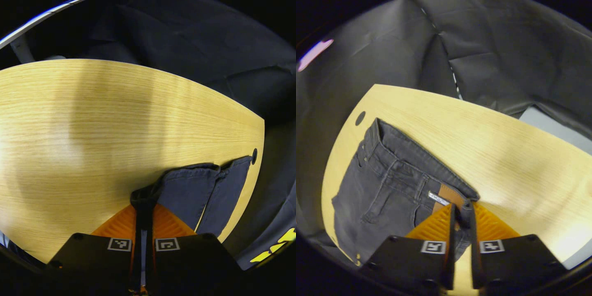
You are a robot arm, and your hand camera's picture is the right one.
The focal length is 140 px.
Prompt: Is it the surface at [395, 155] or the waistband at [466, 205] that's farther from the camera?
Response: the surface at [395, 155]

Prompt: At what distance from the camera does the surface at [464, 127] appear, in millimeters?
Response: ~183 millimeters

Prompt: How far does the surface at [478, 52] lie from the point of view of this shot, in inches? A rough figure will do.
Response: ~19 inches

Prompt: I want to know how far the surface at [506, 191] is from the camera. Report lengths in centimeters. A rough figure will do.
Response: ~13 centimeters

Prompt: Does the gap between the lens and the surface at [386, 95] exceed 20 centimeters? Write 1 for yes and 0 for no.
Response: 1

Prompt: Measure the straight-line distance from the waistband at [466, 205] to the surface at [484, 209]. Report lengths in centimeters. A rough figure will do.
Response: ~2 centimeters

